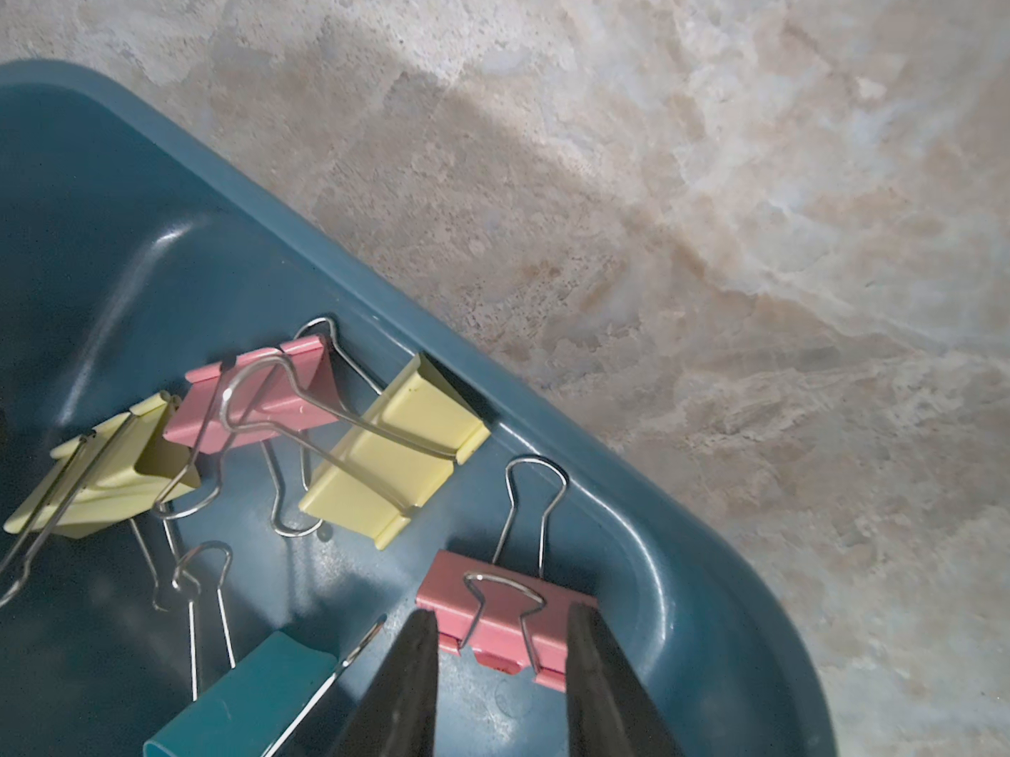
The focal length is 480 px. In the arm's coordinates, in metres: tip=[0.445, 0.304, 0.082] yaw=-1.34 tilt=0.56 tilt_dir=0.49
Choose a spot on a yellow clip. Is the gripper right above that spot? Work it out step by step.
Yellow clip: at (420, 407)
Going straight down, the gripper lands at: (533, 542)
Gap right in the image ≈ -0.031 m
Gap up in the image ≈ 0.039 m
Image right, in the arm's axes = (cos(yaw), sin(yaw)) = (cos(-1.34), sin(-1.34)) = (0.229, -0.973)
Image up, in the arm's axes = (-sin(yaw), cos(yaw)) = (0.973, 0.229)
Move = gap right × image right + gap up × image up = -0.031 × (0.229, -0.973) + 0.039 × (0.973, 0.229) = (0.031, 0.039) m
Target = tip + move = (0.445, 0.304) + (0.031, 0.039) = (0.476, 0.343) m
Distance to move = √(0.031² + 0.039²) = 0.050 m
Lined up (within 0.02 m)? 0.050 ≥ 0.02, so no
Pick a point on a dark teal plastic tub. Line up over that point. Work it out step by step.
Dark teal plastic tub: at (63, 259)
Going straight down, the gripper lands at: (533, 542)
Gap right in the image ≈ -0.146 m
Gap up in the image ≈ 0.082 m
Image right, in the arm's axes = (cos(yaw), sin(yaw)) = (cos(-1.34), sin(-1.34)) = (0.229, -0.973)
Image up, in the arm's axes = (-sin(yaw), cos(yaw)) = (0.973, 0.229)
Move = gap right × image right + gap up × image up = -0.146 × (0.229, -0.973) + 0.082 × (0.973, 0.229) = (0.046, 0.161) m
Target = tip + move = (0.445, 0.304) + (0.046, 0.161) = (0.491, 0.465) m
Distance to move = √(0.046² + 0.161²) = 0.167 m
Lined up to begin with (within 0.02 m)? 0.167 ≥ 0.02, so no
